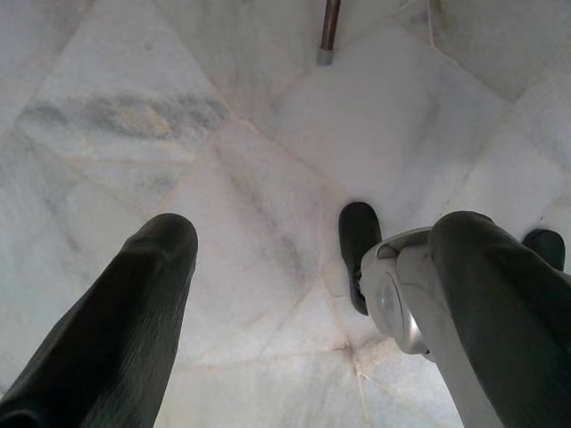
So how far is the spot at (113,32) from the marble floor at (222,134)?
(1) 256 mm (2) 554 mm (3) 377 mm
(1) 256 mm
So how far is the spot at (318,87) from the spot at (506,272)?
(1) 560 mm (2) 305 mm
(1) 560 mm
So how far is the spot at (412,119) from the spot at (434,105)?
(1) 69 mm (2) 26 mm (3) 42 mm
(3) 42 mm
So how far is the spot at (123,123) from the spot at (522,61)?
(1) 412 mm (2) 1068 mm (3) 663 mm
(3) 663 mm
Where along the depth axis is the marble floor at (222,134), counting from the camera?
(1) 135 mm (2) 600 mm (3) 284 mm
(2) 600 mm
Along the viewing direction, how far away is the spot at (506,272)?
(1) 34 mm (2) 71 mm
(2) 71 mm
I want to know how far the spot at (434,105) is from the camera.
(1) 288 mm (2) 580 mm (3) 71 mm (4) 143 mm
(2) 580 mm
